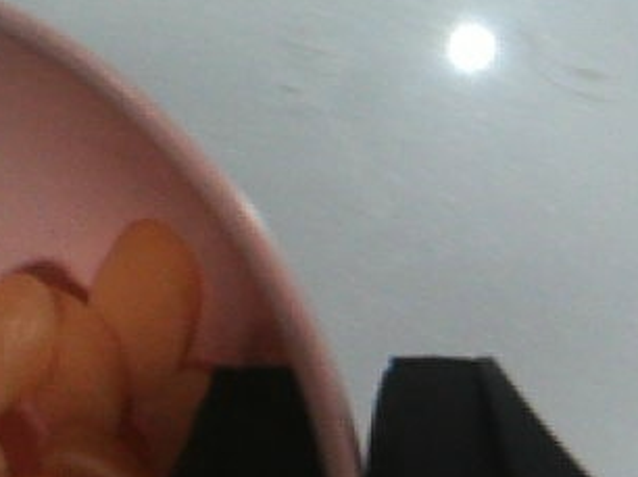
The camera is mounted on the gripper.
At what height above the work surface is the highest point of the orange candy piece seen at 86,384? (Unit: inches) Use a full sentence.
The top of the orange candy piece seen at 86,384 is 5.4 inches above the work surface.
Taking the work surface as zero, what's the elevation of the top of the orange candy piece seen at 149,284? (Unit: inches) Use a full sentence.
The top of the orange candy piece seen at 149,284 is 6.0 inches above the work surface.
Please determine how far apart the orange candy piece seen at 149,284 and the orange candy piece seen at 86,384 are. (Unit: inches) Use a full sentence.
The orange candy piece seen at 149,284 and the orange candy piece seen at 86,384 sit about 0.9 inches from each other.
